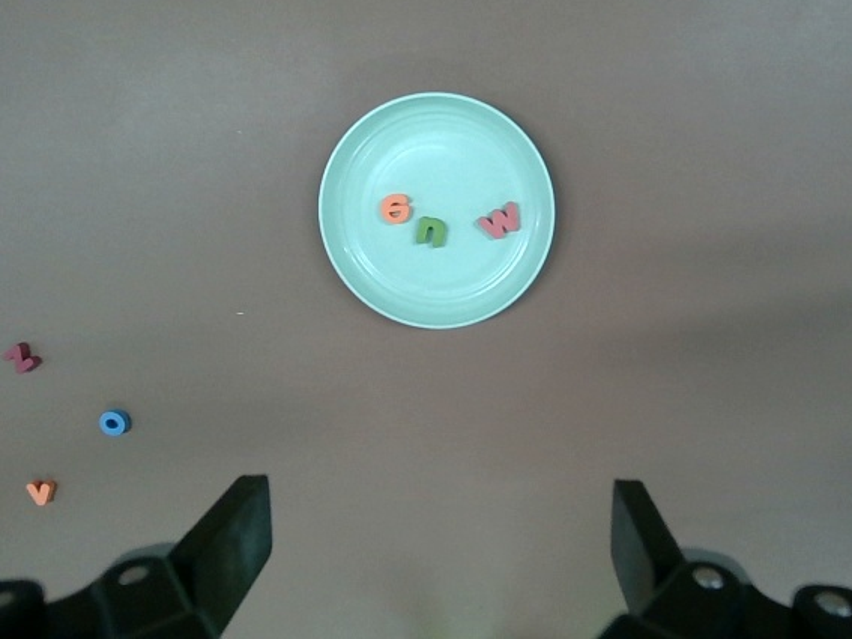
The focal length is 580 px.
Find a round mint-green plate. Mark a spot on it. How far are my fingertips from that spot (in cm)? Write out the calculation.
Where the fingertips would meet: at (446, 492), depth ≈ 16.4 cm
Round mint-green plate: at (445, 151), depth ≈ 49.6 cm
Forward = object depth - fingertip depth = 49.6 - 16.4 = 33.2 cm
Right of the fingertips ≈ -2.2 cm
Down from the fingertips ≈ -17.0 cm
Straight-line distance = √(forward² + right² + down²) = √(33.2² + (-2.2)² + (-17.0)²) = 37.4 cm
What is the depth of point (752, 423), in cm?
55.4
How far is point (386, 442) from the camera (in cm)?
56.6
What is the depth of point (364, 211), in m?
0.507
